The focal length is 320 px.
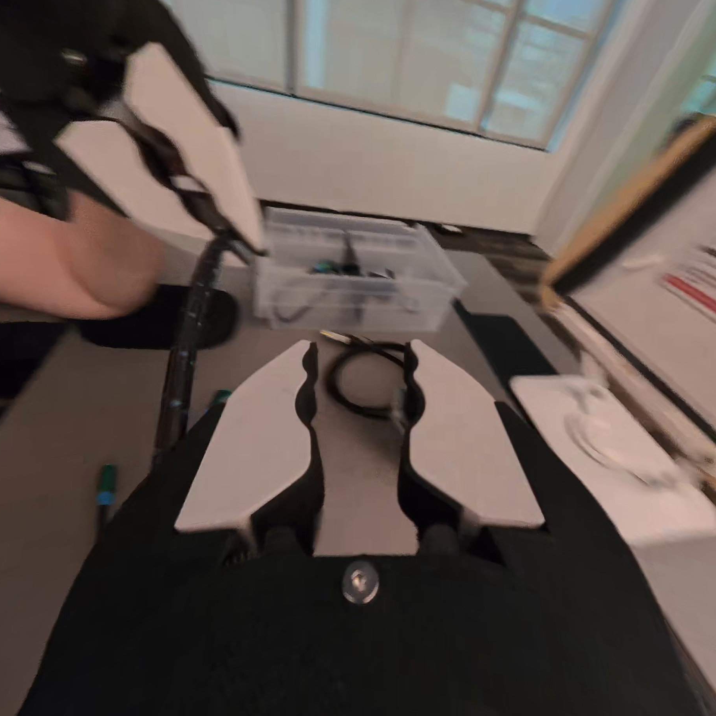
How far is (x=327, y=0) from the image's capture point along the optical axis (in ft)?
6.654

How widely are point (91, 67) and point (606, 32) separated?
145.22 inches

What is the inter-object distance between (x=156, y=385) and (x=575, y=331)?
0.473m

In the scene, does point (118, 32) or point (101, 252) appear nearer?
point (118, 32)

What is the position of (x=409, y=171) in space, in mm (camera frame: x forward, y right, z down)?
(2712, 439, -1588)

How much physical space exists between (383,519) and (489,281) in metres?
0.586

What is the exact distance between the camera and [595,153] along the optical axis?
2.618 meters

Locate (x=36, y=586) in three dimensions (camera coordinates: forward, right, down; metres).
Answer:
(0.228, -0.229, 0.164)

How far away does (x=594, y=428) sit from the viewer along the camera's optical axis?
1.348 ft

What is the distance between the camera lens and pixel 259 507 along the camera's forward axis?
6.5 centimetres

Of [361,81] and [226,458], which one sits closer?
[226,458]

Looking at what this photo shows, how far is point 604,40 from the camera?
232.9cm

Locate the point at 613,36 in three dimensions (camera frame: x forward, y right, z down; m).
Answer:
(2.304, 1.869, -2.345)

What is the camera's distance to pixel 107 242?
0.332 metres

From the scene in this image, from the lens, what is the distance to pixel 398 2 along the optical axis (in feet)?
6.847

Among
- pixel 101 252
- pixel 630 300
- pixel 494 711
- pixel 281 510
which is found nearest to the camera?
pixel 494 711

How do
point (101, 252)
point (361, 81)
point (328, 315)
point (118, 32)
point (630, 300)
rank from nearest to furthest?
point (118, 32), point (630, 300), point (101, 252), point (328, 315), point (361, 81)

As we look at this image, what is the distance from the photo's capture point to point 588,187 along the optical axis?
2.678 metres

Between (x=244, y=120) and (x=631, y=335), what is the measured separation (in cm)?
281.9

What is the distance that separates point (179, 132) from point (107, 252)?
0.260 metres

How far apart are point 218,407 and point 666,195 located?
455 mm

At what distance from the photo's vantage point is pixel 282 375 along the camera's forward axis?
105mm

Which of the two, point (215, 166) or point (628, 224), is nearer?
point (215, 166)
